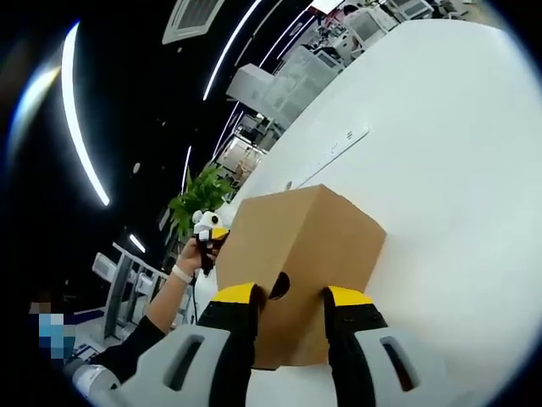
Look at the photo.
Prompt: Depth reading at pixel (392, 291)? Answer in a sentence.
Response: From where the picture was taken, pixel (392, 291) is about 12.4 cm away.

Prompt: Estimate the camera's range to pixel (343, 154). Answer in a sentence.
Response: Along the camera's viewing axis, pixel (343, 154) is 30.7 cm out.

Prompt: Give me the depth of pixel (292, 125). Answer in a sentence.
Response: Seen from the camera, pixel (292, 125) lies at a depth of 85.2 cm.

Prompt: Please identify which of pixel (335, 241) and pixel (352, 160) is nearest the camera. Answer in a sentence.
Response: Checking pixel (335, 241) against pixel (352, 160), the one with less depth is pixel (335, 241).

Prompt: i need the depth for pixel (321, 293)
Answer in a sentence.
Response: The z-distance from the camera to pixel (321, 293) is 11.5 cm.

Prompt: What distance separates pixel (418, 260) from the camera? Answer in a sentence.
Response: The distance from the camera to pixel (418, 260) is 11.5 cm.

